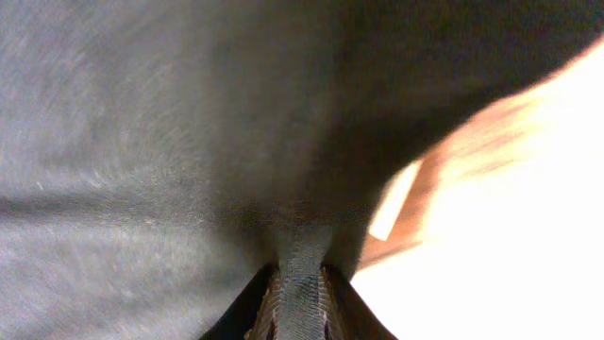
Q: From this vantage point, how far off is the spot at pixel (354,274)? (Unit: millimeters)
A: 107 millimeters
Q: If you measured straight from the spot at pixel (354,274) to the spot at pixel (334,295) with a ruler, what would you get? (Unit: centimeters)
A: 3.8 centimeters
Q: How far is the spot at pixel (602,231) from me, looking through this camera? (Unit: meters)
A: 0.089 meters
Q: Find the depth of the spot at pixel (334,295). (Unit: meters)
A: 0.071 meters
